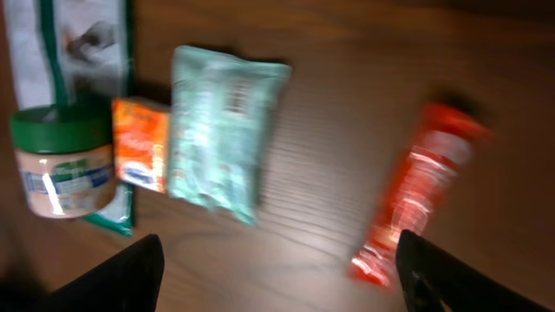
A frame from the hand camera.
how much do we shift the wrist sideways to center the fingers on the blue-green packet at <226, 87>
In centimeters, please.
It comes to 3.6 cm to the left.
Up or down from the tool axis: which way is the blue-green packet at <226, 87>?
Shift up.
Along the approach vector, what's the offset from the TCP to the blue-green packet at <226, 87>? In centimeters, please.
Approximately 13.5 cm.
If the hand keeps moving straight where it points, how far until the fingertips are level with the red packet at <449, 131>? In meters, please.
Approximately 0.095 m.
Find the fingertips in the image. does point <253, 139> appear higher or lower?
Point <253, 139> is higher in the image.
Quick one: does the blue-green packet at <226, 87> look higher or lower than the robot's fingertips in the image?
The blue-green packet at <226, 87> is higher in the image.
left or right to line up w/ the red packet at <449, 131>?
It's right for the red packet at <449, 131>.
